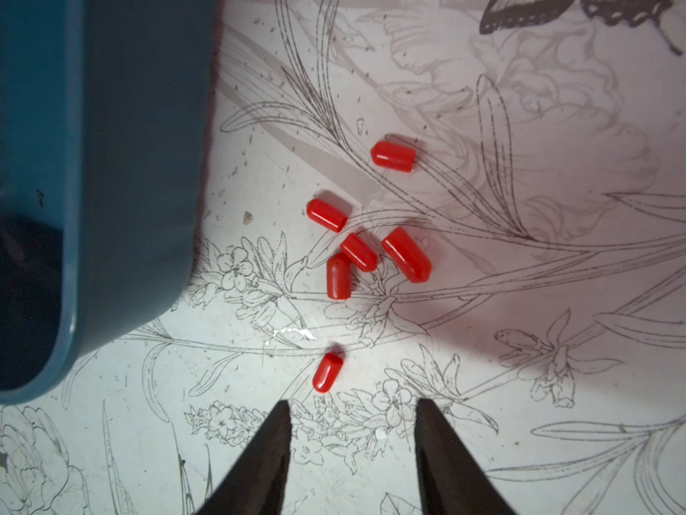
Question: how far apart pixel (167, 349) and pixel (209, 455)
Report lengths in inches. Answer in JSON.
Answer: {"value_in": 2.5}

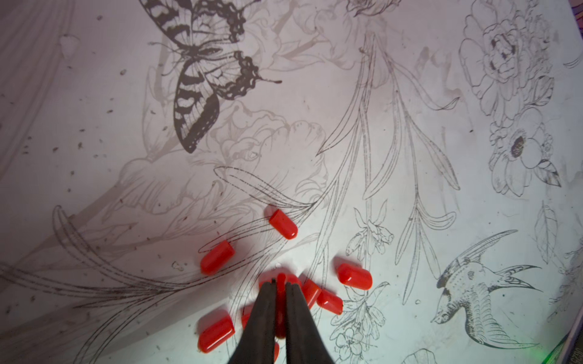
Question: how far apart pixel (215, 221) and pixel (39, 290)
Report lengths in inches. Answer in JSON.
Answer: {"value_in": 3.0}

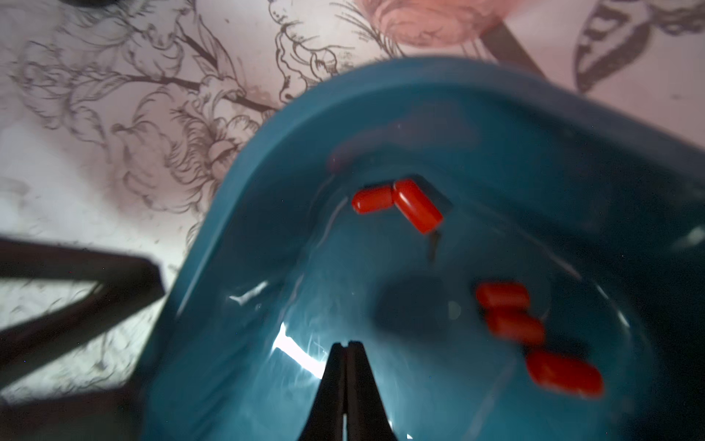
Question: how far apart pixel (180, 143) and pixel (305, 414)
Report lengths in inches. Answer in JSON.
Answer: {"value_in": 5.8}

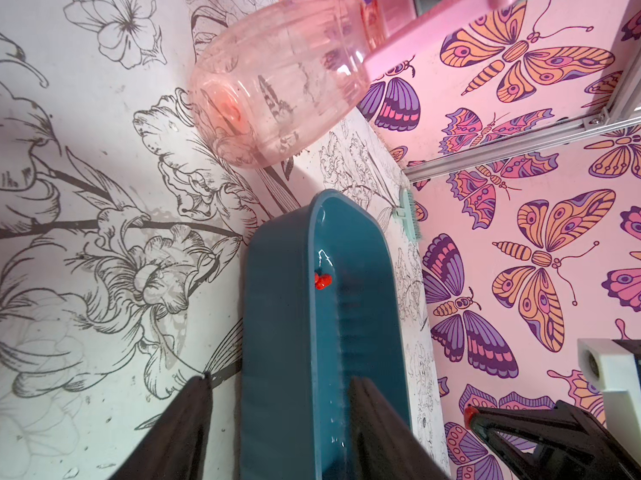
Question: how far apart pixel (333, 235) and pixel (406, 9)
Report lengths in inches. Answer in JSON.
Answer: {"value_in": 6.7}

